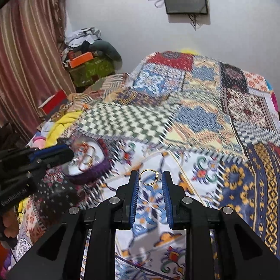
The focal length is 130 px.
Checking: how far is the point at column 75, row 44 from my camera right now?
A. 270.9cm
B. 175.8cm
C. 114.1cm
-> C. 114.1cm
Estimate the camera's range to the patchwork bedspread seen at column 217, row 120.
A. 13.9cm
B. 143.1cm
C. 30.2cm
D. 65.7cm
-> C. 30.2cm
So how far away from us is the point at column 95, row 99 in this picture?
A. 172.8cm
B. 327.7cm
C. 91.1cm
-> C. 91.1cm
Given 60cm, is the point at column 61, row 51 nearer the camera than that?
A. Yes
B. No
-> B. No
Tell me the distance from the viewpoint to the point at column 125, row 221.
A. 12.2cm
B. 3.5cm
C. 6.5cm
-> C. 6.5cm
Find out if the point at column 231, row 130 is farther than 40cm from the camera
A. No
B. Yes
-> A. No
